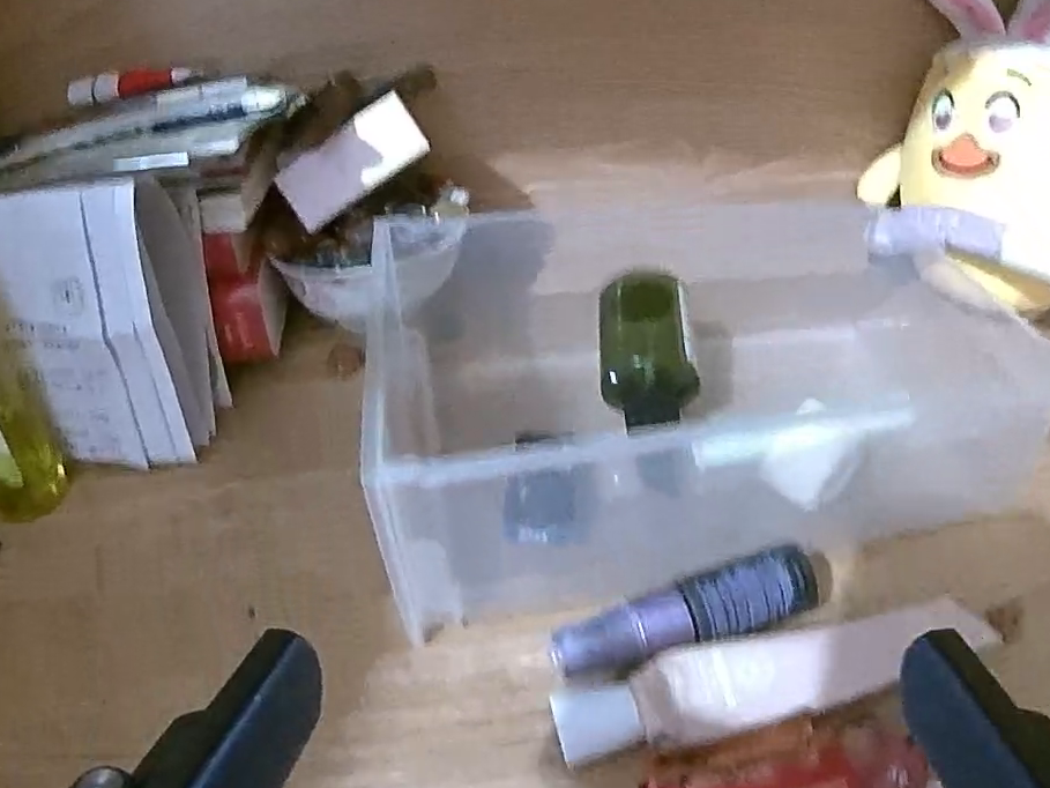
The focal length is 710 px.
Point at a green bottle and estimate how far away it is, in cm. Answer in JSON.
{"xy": [645, 349], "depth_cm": 28.4}
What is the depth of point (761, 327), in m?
0.375
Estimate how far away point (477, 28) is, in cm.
34.2
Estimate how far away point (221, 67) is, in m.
0.309
